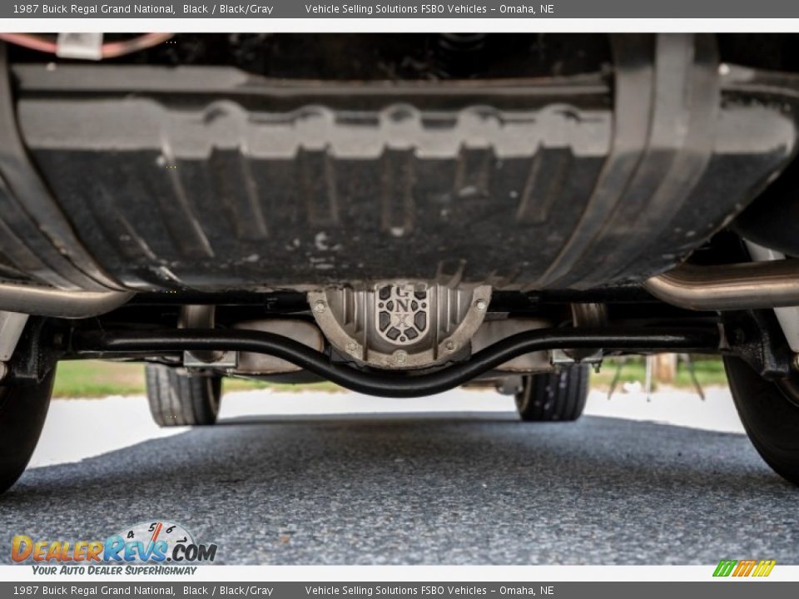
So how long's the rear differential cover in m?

Judging from the image, the rear differential cover is about 0.26 m long.

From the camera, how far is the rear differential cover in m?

The distance between the lens and the rear differential cover is 1.65 m.

